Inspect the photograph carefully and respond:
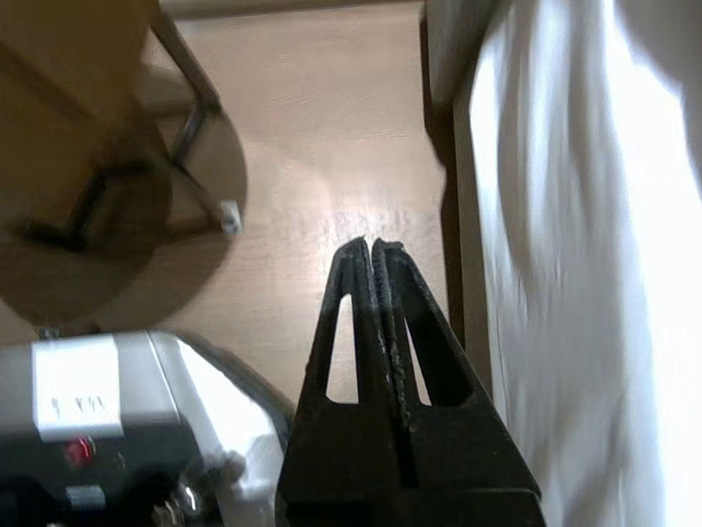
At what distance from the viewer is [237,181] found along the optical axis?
797mm

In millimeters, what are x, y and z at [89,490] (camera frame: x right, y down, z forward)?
(-300, 260, 512)

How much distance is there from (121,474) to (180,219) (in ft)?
1.383

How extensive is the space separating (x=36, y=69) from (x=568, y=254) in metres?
0.367

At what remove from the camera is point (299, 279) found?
0.748m

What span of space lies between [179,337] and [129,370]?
6.8 centimetres

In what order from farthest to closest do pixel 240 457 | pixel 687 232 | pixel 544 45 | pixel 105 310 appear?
pixel 105 310, pixel 240 457, pixel 544 45, pixel 687 232

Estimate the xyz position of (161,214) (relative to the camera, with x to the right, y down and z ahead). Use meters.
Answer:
(-0.332, -0.084, 0.794)

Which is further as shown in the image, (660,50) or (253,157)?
(253,157)

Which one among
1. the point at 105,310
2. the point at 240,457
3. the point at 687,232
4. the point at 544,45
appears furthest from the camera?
the point at 105,310

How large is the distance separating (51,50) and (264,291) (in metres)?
0.497

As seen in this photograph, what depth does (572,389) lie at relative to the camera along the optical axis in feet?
1.065

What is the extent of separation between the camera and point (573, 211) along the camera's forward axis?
31.3cm

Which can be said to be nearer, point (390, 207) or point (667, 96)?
point (667, 96)

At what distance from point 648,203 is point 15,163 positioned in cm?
39.6

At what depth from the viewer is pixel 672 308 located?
0.241 metres

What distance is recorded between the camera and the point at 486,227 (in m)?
0.498

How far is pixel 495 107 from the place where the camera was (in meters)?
0.453

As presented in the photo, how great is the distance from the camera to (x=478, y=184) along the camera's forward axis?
507 millimetres

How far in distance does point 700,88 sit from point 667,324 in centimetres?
11.2

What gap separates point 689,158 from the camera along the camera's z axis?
9.26 inches

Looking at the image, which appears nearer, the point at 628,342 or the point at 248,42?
the point at 628,342

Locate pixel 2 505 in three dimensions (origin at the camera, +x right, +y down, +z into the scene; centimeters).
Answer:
(-40.5, 28.1, 51.0)
